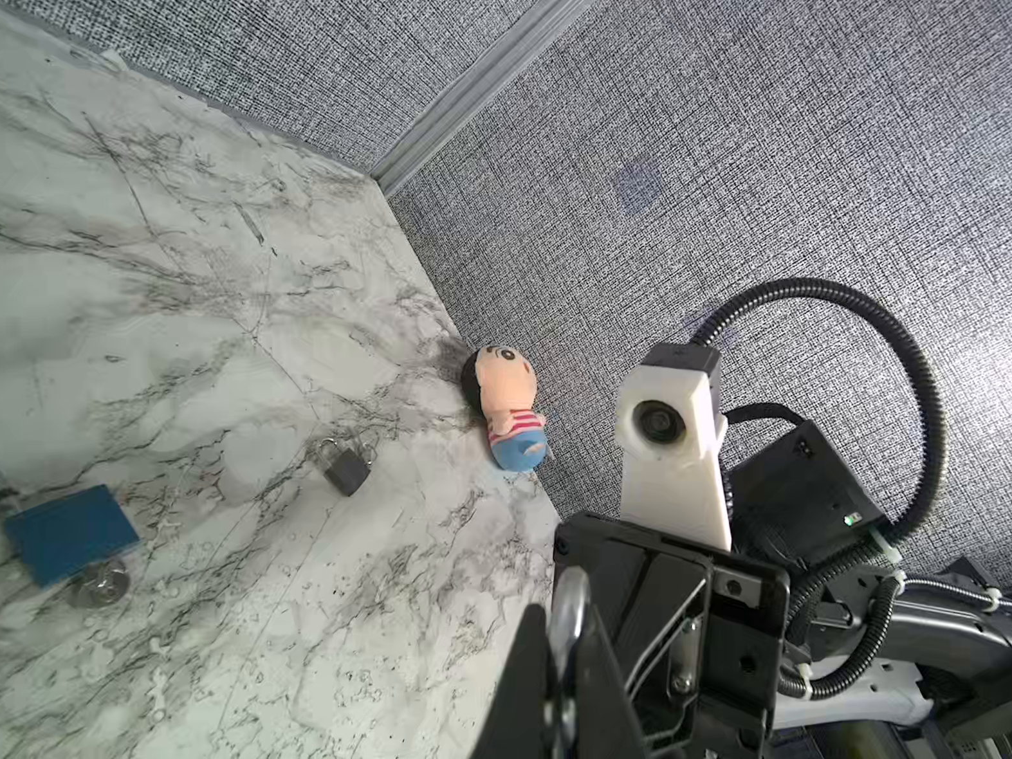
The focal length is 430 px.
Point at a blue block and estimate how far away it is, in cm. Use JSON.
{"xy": [64, 535], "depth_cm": 21.1}
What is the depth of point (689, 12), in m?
0.622
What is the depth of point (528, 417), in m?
0.603
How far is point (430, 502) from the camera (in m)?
0.455
